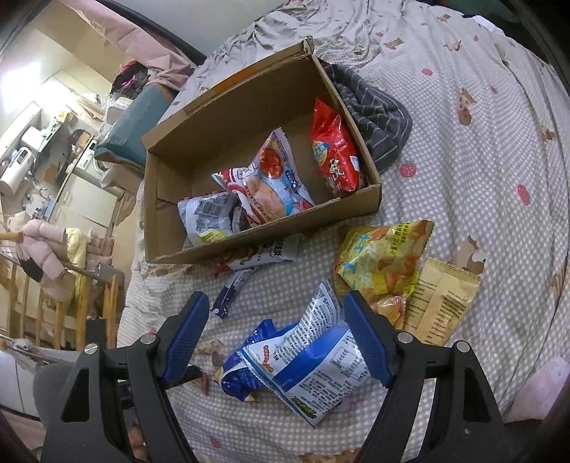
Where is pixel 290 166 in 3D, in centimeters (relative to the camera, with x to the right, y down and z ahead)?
(1.6, -7.9, 24.0)

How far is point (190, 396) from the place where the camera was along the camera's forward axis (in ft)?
0.750

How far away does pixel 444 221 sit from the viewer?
0.549 feet

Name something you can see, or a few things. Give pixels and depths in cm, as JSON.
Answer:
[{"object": "white packet", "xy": [210, 217], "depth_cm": 28.3}, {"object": "cardboard box", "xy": [171, 228], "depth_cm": 30.5}, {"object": "blue-and-white packet", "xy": [310, 367], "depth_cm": 14.7}, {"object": "red bag", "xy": [335, 157], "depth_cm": 16.7}, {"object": "yellow chip bag", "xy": [385, 264], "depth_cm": 14.4}, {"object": "tan sachet", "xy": [442, 303], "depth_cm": 13.6}]

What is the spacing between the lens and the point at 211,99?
0.382 meters

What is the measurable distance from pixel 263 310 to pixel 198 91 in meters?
0.839

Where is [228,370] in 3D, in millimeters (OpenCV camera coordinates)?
(-49, 136, 189)

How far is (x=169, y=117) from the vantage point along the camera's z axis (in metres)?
0.354

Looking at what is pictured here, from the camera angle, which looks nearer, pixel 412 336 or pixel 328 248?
pixel 412 336

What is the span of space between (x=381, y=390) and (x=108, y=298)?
1.721 meters

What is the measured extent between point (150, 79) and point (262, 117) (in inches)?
33.68

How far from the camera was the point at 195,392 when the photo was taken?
9.12 inches

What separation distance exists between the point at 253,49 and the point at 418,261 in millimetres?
1091

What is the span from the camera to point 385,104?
9.37 inches

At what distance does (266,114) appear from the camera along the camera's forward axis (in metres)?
0.279

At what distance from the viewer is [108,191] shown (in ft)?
7.113

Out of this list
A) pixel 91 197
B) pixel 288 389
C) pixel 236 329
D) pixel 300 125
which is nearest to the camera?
pixel 288 389

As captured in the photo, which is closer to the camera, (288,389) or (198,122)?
(288,389)
